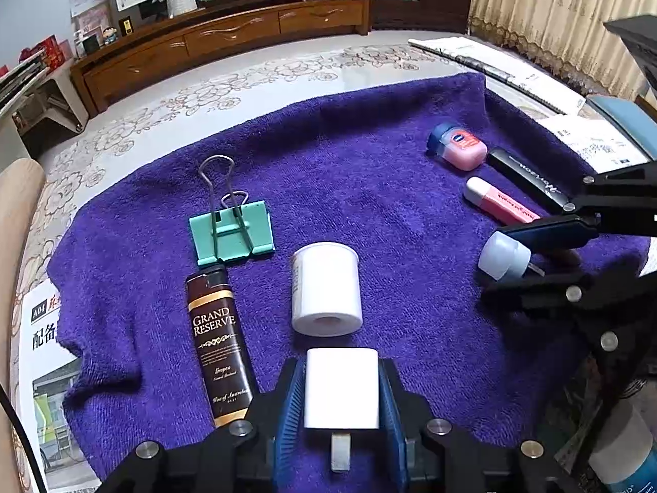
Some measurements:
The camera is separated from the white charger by 10.0 centimetres.
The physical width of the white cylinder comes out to 2.7 centimetres.
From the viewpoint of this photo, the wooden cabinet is 127.4 centimetres away.
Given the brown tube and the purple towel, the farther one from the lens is the purple towel.
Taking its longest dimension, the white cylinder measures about 3.9 centimetres.
